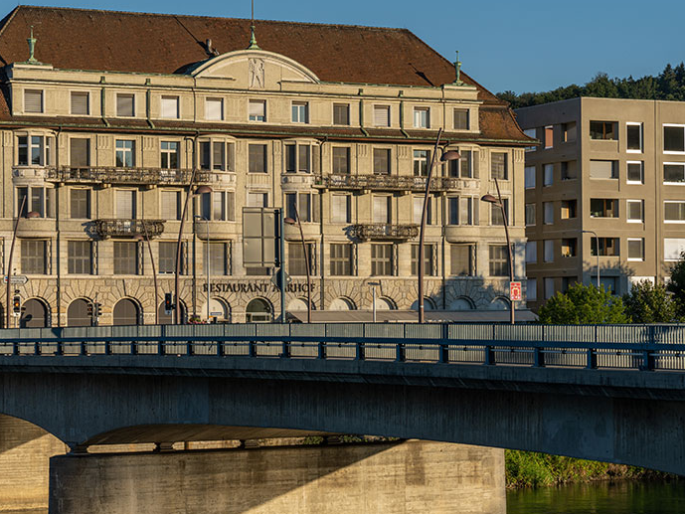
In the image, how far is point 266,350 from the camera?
43.2 meters

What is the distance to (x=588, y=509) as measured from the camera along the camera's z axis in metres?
66.8

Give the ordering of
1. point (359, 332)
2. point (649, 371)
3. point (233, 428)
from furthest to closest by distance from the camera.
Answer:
point (233, 428) > point (359, 332) > point (649, 371)

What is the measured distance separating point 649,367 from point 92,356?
24.1 m

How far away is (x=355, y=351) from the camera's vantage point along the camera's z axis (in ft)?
131

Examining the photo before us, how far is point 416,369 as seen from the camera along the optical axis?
35.9 meters

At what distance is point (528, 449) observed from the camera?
34.1 meters

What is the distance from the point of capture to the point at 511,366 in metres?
33.3

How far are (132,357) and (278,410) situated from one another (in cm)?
696

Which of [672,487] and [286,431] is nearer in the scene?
[286,431]

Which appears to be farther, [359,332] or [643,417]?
[359,332]

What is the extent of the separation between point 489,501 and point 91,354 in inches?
540

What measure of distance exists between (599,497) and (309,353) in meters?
32.7

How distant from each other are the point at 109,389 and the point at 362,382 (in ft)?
48.2

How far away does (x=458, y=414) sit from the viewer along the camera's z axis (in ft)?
119

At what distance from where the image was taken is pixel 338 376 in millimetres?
38949

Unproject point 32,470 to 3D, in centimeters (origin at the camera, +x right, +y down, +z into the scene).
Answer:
(-1305, 899, 7211)

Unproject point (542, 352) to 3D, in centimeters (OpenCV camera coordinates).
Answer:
(380, 182, 3275)

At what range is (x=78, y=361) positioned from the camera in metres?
50.9

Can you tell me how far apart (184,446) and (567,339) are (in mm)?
21282

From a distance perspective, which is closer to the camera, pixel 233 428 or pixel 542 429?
pixel 542 429

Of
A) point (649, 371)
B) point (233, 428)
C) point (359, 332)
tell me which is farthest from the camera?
point (233, 428)

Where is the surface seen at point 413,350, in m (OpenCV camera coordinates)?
(1.55, 2.05, 37.69)
